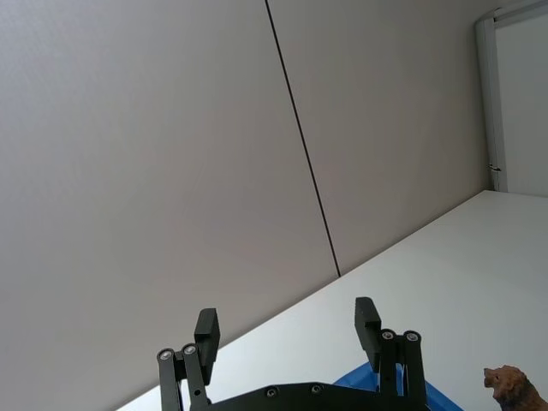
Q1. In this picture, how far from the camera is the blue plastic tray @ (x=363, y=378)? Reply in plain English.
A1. Close to 31.5 centimetres.

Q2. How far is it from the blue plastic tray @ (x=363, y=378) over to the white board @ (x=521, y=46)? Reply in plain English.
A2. Roughly 63.6 centimetres in a straight line.

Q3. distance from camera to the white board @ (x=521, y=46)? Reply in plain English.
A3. Maybe 59.8 centimetres.

